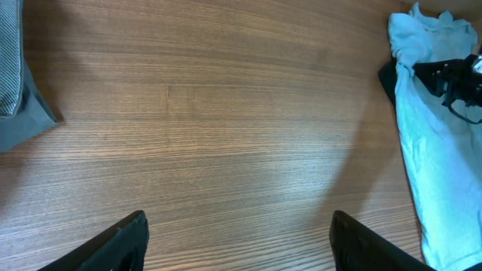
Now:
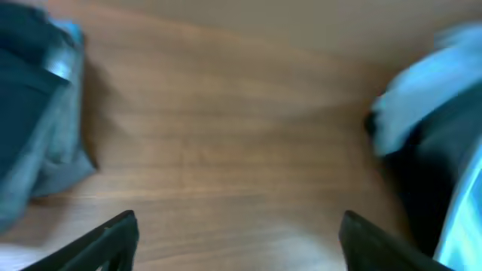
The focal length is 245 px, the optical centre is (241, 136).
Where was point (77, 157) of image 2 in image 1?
[27, 107]
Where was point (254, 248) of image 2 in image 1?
[252, 211]
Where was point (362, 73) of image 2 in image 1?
[387, 9]
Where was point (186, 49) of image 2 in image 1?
out of view
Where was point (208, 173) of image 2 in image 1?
[201, 127]
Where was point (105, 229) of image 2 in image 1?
on the gripper
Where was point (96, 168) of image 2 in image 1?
[59, 119]
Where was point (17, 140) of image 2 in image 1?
out of view
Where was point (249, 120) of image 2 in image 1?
[250, 63]
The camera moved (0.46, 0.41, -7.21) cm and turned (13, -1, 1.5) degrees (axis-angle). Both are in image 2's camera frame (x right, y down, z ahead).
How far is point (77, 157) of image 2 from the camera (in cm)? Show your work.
Match in image 1: (27, 107)
Lens distortion: small
Corrected for the turn = (27, 107) rotated by (-13, 1, -1.5) degrees = (34, 168)
Disparity in x = 34 - 77 = -43 px
Pixels from centre = 34 - 241 = -207 px
Depth = (focal length · move right - pixels from centre · move ahead) / disparity = (245 · 0.46 - (-207) · (-7.21)) / (-43) = (112.7 - 1492.47) / (-43) = -1379.77 / (-43) = 32.1 cm
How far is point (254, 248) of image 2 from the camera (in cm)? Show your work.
Match in image 1: (252, 211)
Lens distortion: small
Corrected for the turn = (252, 211) rotated by (-13, 1, -1.5) degrees = (261, 277)
Disparity in y = 277 - 248 = 29 px
Pixels from centre = 277 - 136 = 141 px
Depth = (focal length · move down - pixels from centre · move ahead) / disparity = (245 · 0.41 - 141 · (-7.21)) / 29 = (100.45 - (-1016.61)) / 29 = 1117.06 / 29 = 38.5 cm
